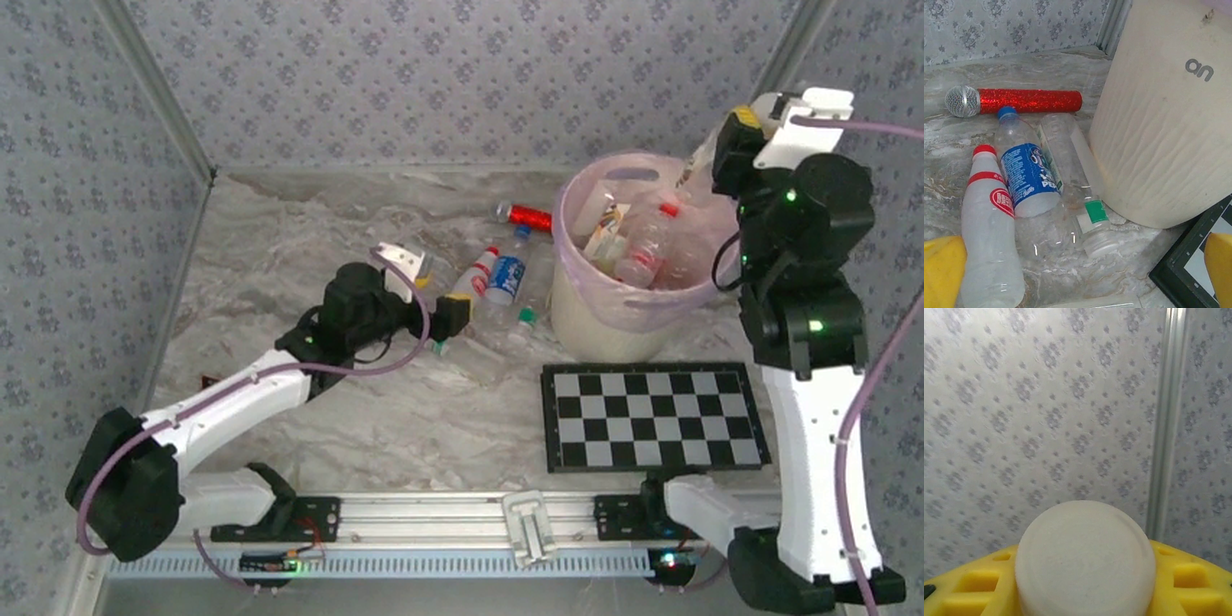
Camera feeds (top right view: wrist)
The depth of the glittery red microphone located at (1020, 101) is 42 centimetres.
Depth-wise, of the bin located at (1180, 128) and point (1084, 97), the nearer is the bin located at (1180, 128).
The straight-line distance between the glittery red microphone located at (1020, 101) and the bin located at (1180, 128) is 29 centimetres.
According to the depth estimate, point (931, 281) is 7 centimetres from the camera.
